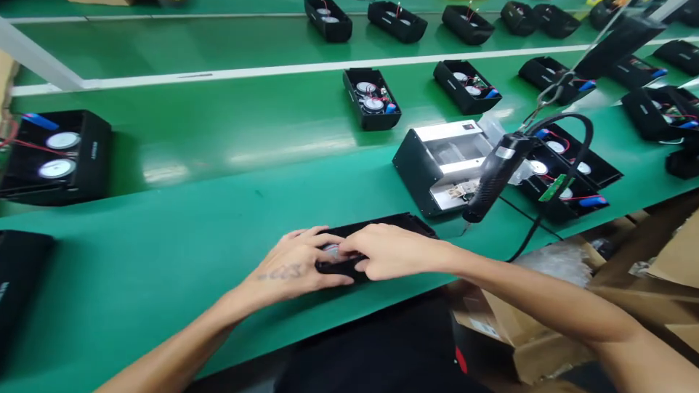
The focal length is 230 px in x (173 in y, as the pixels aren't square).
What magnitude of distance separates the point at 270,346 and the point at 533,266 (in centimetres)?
88.9

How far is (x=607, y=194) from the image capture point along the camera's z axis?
20.36 inches

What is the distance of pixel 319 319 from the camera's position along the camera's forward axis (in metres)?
0.355

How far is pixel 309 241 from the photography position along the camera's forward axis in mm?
321

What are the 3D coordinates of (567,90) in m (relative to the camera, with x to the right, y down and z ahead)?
(0.680, -0.438, 0.642)

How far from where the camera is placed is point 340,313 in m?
0.358

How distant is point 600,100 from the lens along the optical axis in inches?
27.35

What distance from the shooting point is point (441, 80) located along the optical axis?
25.03 inches

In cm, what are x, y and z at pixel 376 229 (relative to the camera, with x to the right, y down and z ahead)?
(3.4, 5.5, 28.4)

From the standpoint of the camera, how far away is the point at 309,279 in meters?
0.276

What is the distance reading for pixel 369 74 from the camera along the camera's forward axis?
1.882 feet

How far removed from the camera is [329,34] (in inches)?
28.22

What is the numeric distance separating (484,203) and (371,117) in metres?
0.360

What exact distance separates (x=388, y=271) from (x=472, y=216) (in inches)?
8.36

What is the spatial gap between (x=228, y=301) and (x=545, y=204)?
0.631 m

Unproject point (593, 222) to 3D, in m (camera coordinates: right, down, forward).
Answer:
(0.556, 0.080, 0.475)
